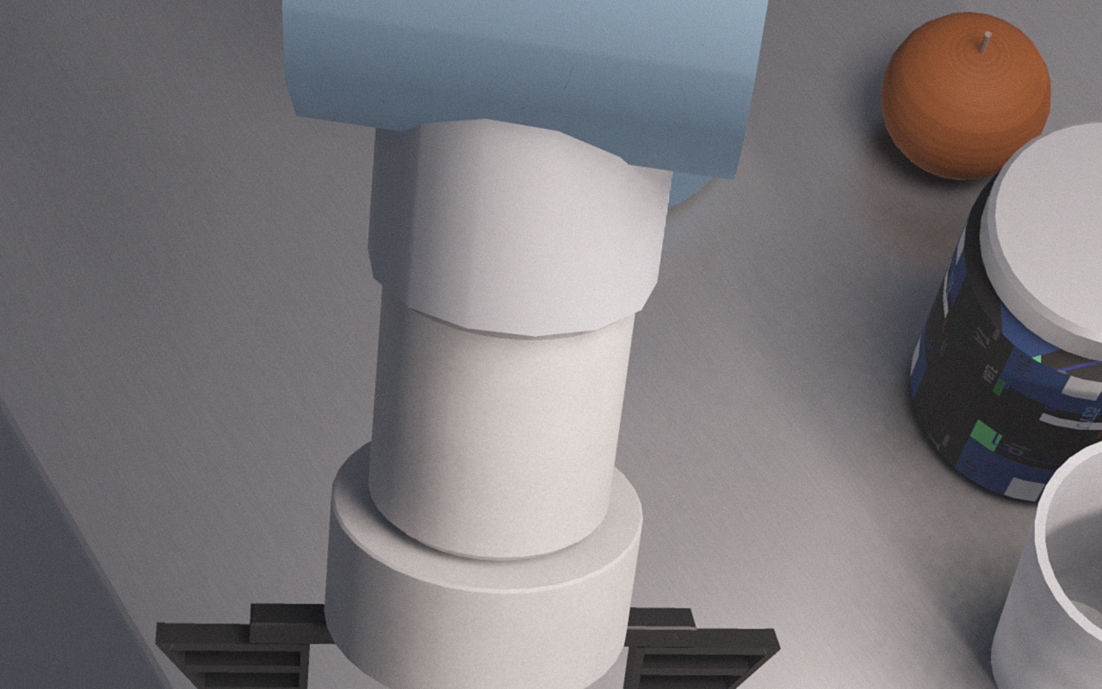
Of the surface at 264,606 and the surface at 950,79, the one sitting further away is the surface at 950,79.
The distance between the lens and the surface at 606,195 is 40.5 cm.
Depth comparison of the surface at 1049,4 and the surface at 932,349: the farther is the surface at 1049,4.
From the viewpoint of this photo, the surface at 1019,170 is 64.2 cm away.
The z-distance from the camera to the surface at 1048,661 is 62.8 cm.
